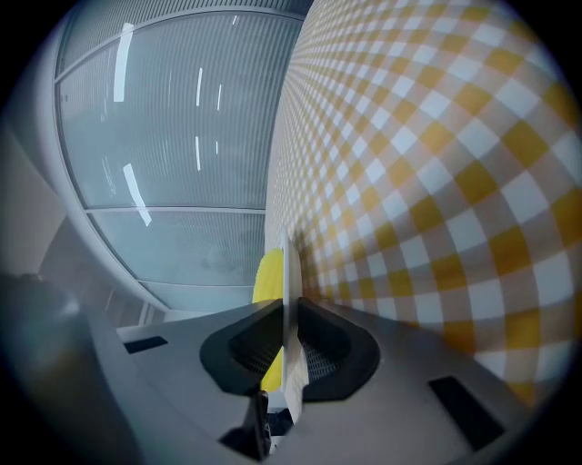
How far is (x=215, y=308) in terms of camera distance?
192.5 cm

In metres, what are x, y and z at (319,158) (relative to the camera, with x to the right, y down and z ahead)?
(0.025, -0.068, 0.115)

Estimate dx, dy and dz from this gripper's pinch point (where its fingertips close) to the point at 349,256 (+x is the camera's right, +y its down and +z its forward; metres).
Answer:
(0.041, -0.039, -0.029)

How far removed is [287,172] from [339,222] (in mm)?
179

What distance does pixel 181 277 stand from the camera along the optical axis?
47.52 inches

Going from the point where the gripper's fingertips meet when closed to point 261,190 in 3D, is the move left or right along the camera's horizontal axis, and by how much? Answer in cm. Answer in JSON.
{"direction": "left", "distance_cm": 17.6}

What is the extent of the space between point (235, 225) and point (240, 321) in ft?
3.06

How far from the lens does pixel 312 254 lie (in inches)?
4.97

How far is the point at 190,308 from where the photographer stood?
6.013 feet

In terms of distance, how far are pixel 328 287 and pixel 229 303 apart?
2.30 metres

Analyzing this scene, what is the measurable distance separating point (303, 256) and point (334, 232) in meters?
0.06

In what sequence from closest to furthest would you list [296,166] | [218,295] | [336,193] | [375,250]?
[375,250] → [336,193] → [296,166] → [218,295]

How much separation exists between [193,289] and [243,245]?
1.07 m

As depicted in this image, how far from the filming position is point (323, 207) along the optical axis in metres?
0.11

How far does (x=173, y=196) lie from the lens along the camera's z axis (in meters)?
0.66

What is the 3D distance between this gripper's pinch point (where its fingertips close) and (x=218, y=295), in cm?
196.3

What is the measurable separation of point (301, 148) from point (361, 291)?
175mm

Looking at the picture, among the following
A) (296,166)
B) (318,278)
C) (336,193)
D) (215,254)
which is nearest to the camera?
(336,193)

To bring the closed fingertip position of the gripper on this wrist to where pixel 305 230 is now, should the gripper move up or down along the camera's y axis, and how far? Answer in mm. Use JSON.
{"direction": "up", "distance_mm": 56}

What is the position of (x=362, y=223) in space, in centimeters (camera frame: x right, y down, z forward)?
(3.7, -0.5, 6.8)

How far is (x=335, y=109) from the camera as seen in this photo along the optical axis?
86mm

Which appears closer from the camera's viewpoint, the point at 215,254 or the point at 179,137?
the point at 179,137

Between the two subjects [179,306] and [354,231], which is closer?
[354,231]

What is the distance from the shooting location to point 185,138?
0.48 m

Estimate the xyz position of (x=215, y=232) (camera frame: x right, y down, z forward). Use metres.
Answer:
(-0.561, 0.002, 0.919)

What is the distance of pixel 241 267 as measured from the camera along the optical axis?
1258 millimetres

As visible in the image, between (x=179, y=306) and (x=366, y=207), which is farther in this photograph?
(x=179, y=306)
